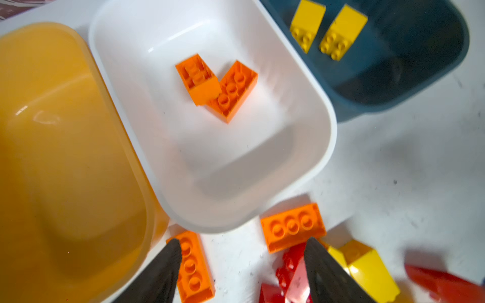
With respect to the plastic orange brick @ (288, 227), does a rightward slide of the gripper in the camera image move it away from it or toward it?

toward it

Measuring the gap starting at the gripper and ending at the plastic orange brick @ (288, 227), which direction would the ruler point, from the camera's view, right or left?

right

